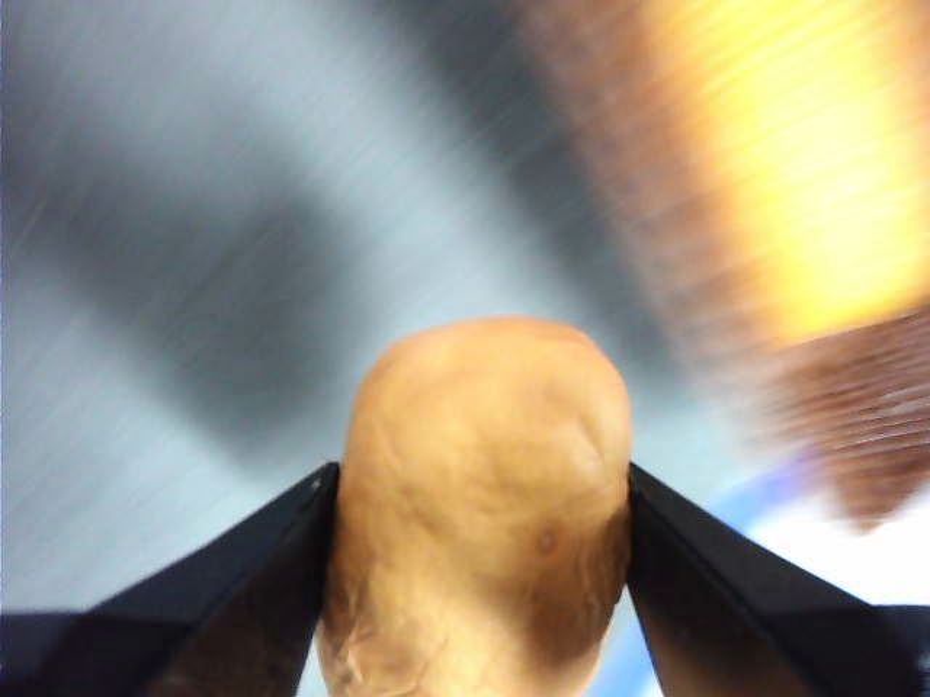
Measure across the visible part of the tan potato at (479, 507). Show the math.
Actual size ≈ 4.9 cm
Edge pixels: (338, 506), (628, 510)
Size in the image = √((628 - 338)² + (510 - 506)²) = 290 px
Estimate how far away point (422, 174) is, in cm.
23.3
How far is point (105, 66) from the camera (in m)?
0.193
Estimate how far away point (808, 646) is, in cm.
7.0
